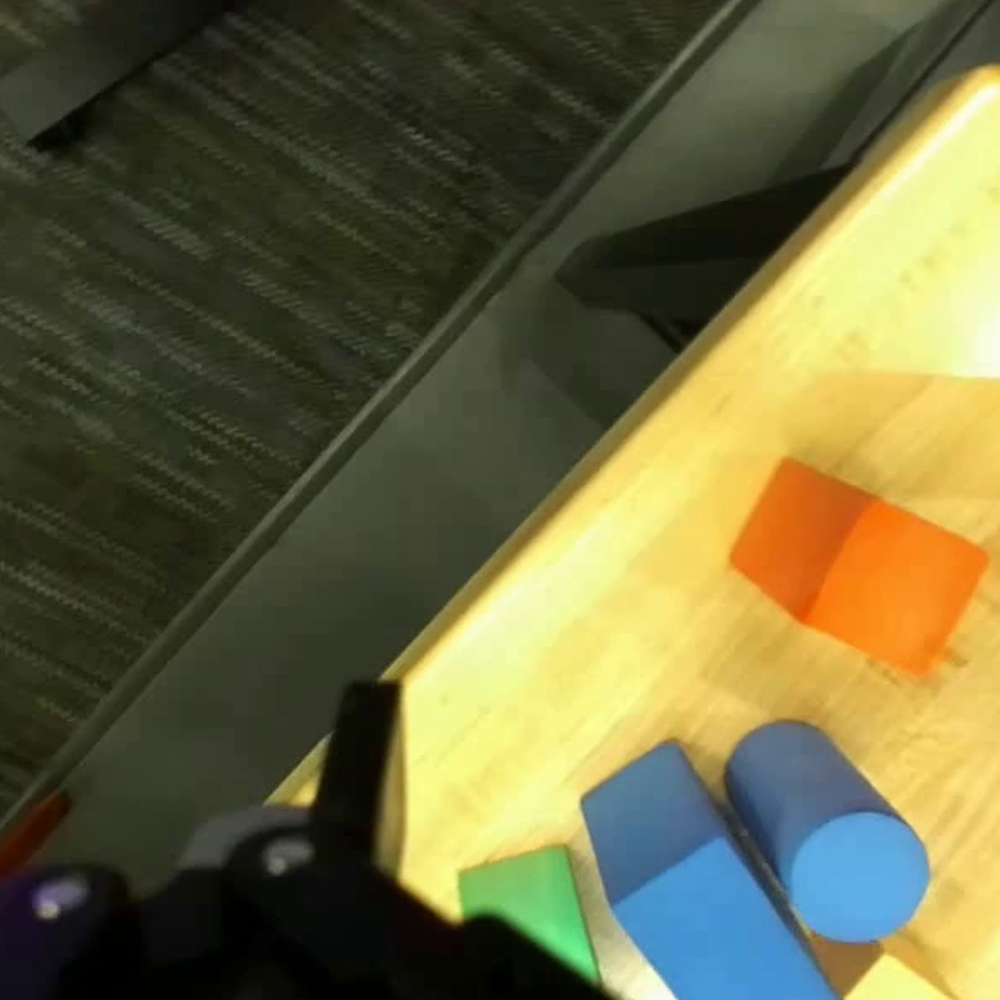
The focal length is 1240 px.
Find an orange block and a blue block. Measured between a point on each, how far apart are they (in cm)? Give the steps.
Orange block: at (875, 578), depth ≈ 31.2 cm
Blue block: at (701, 919), depth ≈ 33.4 cm
Offset across the image ≈ 10.0 cm
Depth offset = 33.4 − 31.2 = 2.2 cm
Total distance = √(offset across the image² + depth offset²) = √(10.0² + 2.2²) = 10.2 cm
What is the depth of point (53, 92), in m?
1.228
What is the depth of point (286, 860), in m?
0.111
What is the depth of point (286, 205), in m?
1.352
